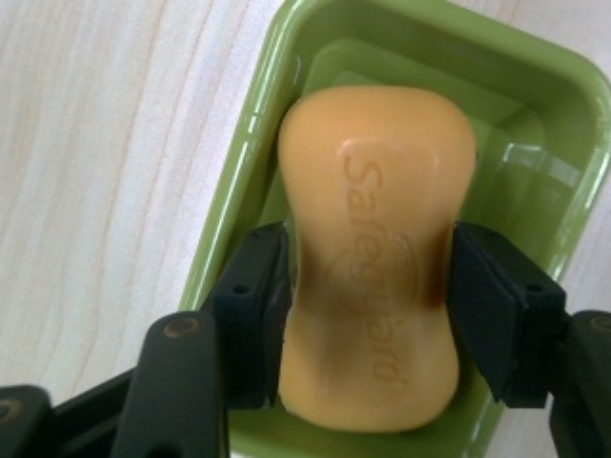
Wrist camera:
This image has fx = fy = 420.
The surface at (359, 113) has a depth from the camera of 7.8 centimeters.
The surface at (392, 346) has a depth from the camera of 8.3 centimeters.
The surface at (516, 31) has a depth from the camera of 9.8 centimeters.
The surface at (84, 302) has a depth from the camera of 14.6 centimeters.
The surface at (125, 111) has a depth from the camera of 13.7 centimeters.
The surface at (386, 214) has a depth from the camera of 7.9 centimeters.
